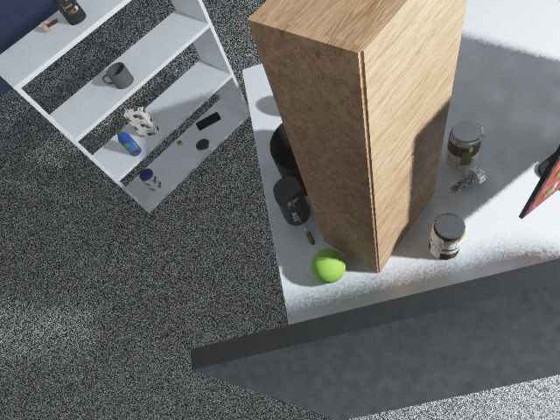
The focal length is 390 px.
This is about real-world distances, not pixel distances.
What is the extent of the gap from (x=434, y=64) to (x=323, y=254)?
1.533 feet

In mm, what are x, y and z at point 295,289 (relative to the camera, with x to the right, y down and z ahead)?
(37, 189, 941)

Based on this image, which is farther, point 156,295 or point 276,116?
point 156,295

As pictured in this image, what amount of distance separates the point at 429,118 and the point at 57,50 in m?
1.454

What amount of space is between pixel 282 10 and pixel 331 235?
1.814ft

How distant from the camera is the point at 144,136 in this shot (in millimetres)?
2080

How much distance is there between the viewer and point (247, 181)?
7.193 ft

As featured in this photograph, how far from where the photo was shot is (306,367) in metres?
0.466

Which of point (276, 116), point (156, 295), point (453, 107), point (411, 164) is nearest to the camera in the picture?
point (411, 164)

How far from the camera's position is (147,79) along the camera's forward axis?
181.3cm

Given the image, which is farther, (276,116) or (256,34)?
(276,116)

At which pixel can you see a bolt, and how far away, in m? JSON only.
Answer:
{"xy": [470, 178], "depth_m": 0.939}

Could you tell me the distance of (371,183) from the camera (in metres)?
0.596

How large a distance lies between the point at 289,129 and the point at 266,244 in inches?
54.45

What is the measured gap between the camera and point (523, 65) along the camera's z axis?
1102 mm

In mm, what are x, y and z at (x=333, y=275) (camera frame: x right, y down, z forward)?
(120, 145, 875)

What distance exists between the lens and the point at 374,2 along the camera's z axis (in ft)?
1.387

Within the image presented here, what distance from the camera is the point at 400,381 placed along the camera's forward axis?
746 millimetres

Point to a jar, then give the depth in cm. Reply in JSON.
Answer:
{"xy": [291, 200], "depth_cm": 92.0}
